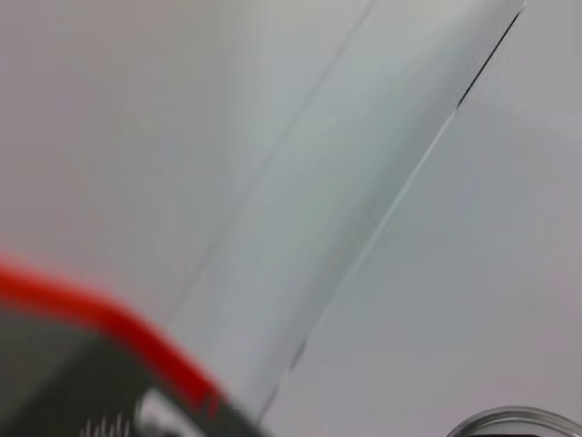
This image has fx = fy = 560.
Of the spot at pixel (542, 88) and the spot at pixel (206, 333), the one farther from the camera is the spot at pixel (542, 88).
distance from the spot at pixel (257, 215) to the spot at pixel (479, 234) is roughly 40.5 cm
From the spot at pixel (206, 333) to the spot at pixel (19, 212) it is 31.8 cm.
Measured from the camera, the closer of the spot at pixel (479, 234) and the spot at pixel (257, 215) is the spot at pixel (257, 215).
